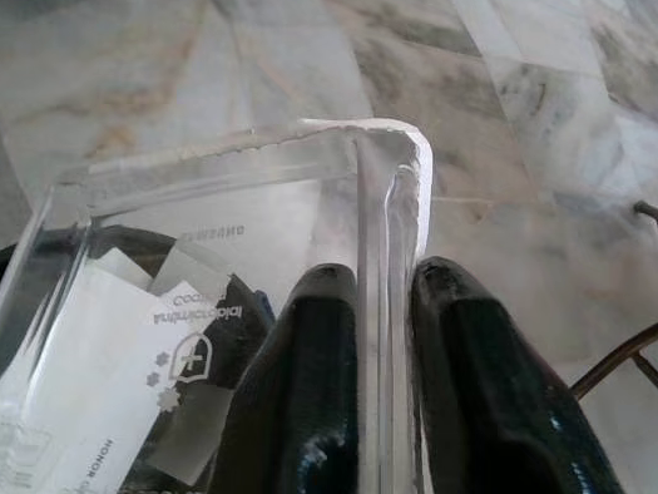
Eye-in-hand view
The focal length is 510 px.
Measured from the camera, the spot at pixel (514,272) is 88.0 cm away.
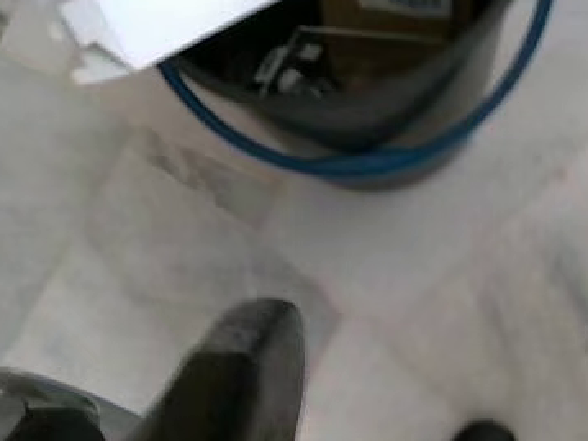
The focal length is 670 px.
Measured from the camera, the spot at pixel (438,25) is 60.3 cm away.
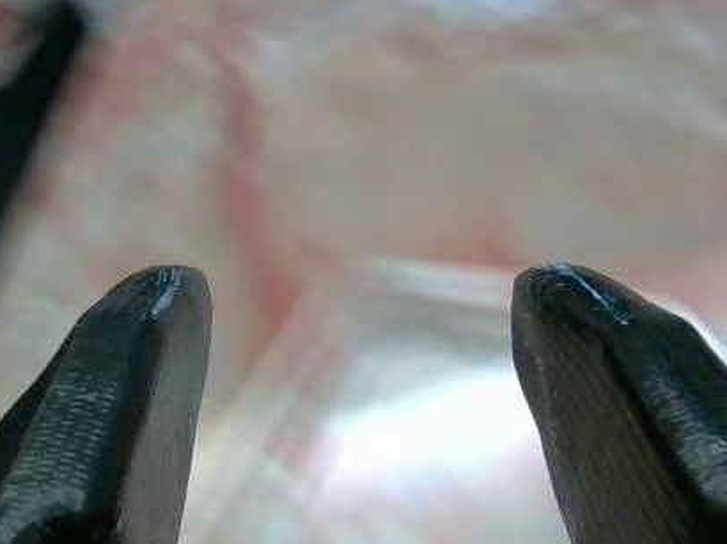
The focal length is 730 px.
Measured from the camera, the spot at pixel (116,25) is 63.6 cm away.
